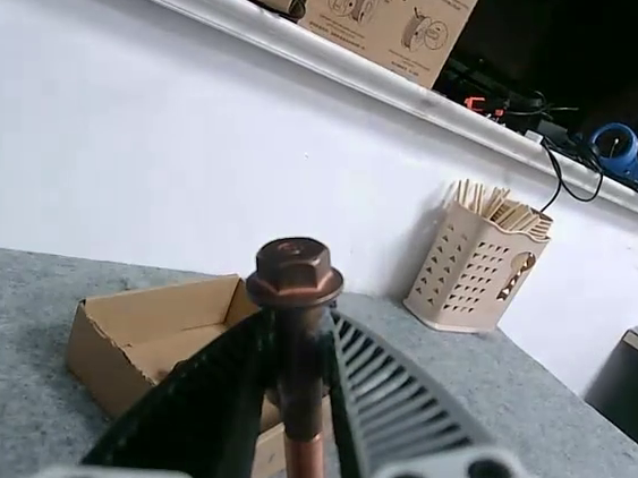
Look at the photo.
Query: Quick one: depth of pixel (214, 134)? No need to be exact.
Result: Pixel (214, 134) sits about 0.48 meters away.
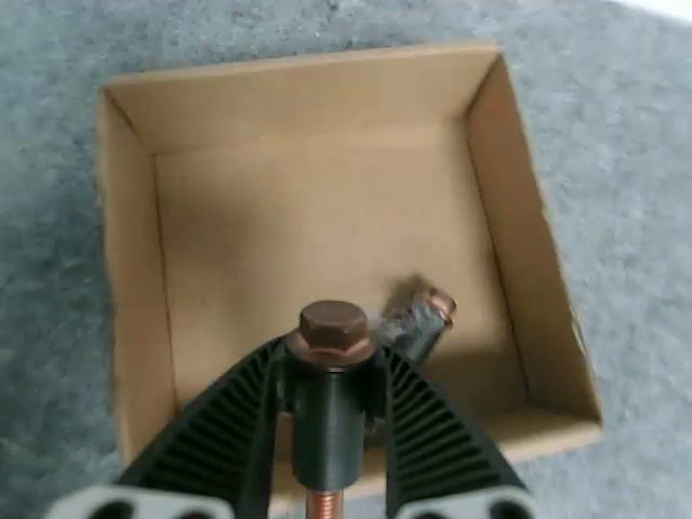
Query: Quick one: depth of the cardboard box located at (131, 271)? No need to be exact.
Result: The cardboard box located at (131, 271) sits about 0.18 meters away.
